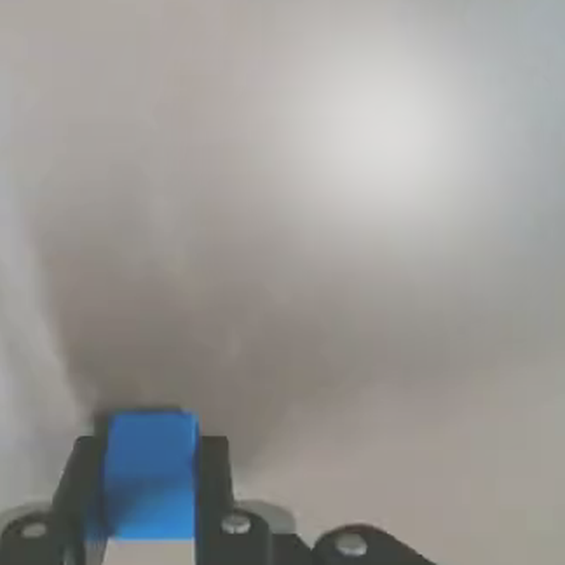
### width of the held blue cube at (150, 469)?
1.9 centimetres.

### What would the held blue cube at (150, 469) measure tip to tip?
2.7 centimetres.

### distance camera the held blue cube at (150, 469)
13.5 centimetres.

